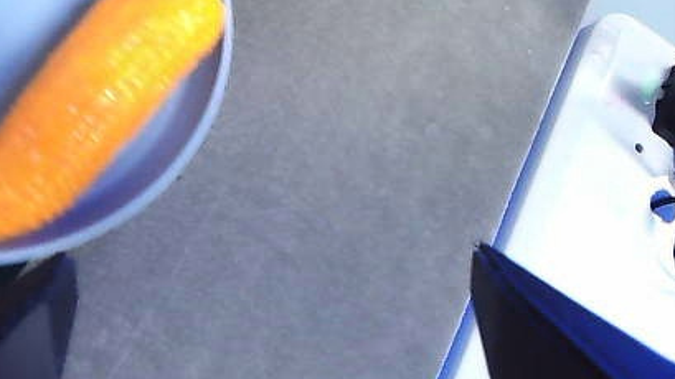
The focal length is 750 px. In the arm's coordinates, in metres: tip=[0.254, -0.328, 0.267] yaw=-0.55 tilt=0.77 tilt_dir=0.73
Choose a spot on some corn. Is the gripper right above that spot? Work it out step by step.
Corn: pixel (98, 99)
Where the gripper would land: (136, 343)
Offset right in the picture ≈ -0.029 m
Offset up in the picture ≈ 0.087 m
Picture right, in the arm's axes = (cos(yaw), sin(yaw)) = (cos(-0.55), sin(-0.55)) = (0.853, -0.523)
Picture up, in the arm's axes = (-sin(yaw), cos(yaw)) = (0.523, 0.853)
Move = offset right × picture right + offset up × picture up = -0.029 × (0.853, -0.523) + 0.087 × (0.523, 0.853) = (0.021, 0.089) m
New position = tip + move = (0.254, -0.328) + (0.021, 0.089) = (0.275, -0.239) m
Distance to move = √(0.021² + 0.089²) = 0.091 m
Lined up (within 0.02 m)? 0.091 ≥ 0.02, so no
